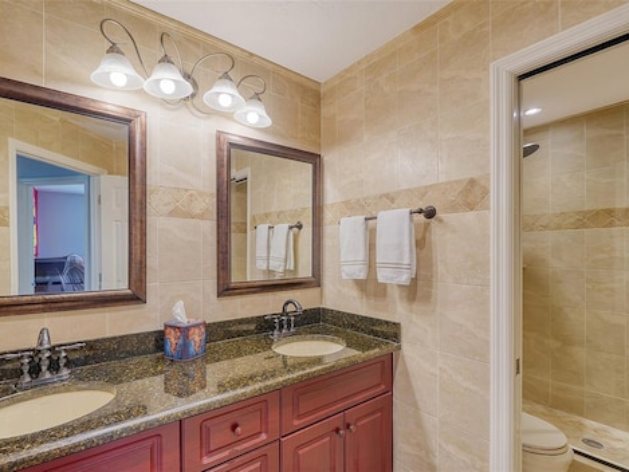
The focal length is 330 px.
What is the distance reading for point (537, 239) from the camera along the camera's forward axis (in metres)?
2.78

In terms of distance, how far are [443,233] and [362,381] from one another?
761 millimetres

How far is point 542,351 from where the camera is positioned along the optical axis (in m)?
2.79

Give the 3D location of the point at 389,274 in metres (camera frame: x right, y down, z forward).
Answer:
(0.35, 0.18, 1.61)

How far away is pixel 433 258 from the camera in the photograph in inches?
61.3

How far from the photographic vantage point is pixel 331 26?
61.6 inches

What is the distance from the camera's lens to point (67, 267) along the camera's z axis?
4.04 feet

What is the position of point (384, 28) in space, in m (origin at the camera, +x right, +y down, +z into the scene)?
(0.32, -0.99, 1.62)

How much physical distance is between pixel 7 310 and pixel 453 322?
5.66 ft

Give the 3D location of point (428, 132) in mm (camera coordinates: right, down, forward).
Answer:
(511, -476, 1571)

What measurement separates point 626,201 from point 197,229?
2.79 metres

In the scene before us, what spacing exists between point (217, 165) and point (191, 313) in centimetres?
74

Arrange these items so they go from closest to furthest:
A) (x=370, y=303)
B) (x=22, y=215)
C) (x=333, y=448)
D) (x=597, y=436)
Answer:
(x=22, y=215) → (x=333, y=448) → (x=370, y=303) → (x=597, y=436)

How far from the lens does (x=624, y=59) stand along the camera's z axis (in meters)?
1.79

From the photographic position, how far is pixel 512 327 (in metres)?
1.34

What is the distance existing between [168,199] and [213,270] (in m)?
0.41

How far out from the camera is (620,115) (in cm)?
242

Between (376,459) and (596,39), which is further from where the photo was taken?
(376,459)

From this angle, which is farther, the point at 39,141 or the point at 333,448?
the point at 333,448

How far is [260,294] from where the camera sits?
5.96 ft

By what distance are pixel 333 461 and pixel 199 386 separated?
27.7 inches

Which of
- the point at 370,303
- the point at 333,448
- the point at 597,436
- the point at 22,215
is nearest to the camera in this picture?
the point at 22,215

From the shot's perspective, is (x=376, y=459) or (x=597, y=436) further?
(x=597, y=436)
